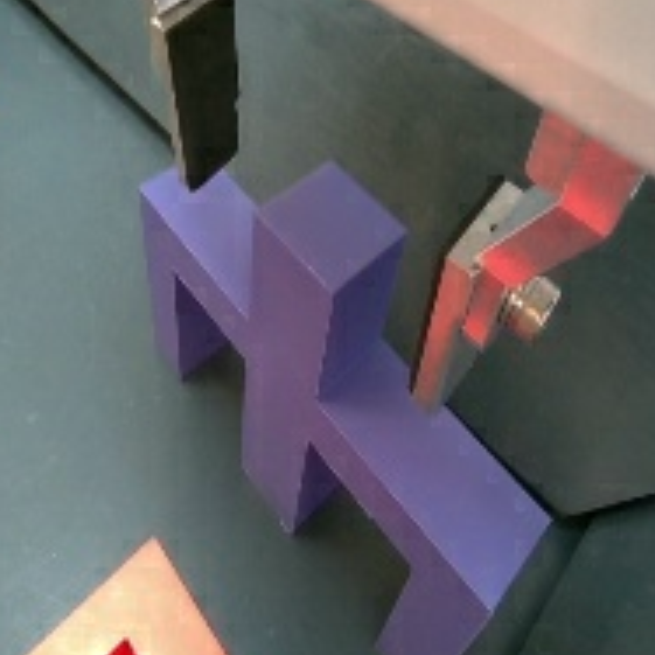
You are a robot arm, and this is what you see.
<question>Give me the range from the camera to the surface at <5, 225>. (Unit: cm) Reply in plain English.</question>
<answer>Looking through the camera, the surface at <5, 225> is about 27 centimetres away.</answer>
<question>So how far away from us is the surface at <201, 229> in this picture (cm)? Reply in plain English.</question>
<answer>In camera coordinates, the surface at <201, 229> has a depth of 19 centimetres.</answer>
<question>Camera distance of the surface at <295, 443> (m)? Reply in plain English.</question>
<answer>From the lens, the surface at <295, 443> is about 0.18 metres away.</answer>
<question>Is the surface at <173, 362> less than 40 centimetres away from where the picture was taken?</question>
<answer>yes</answer>
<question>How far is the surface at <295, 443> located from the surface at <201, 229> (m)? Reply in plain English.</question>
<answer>Between the surface at <295, 443> and the surface at <201, 229>, the distance is 0.07 metres.</answer>
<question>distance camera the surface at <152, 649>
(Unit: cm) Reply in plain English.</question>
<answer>The range from the camera to the surface at <152, 649> is 15 centimetres.</answer>
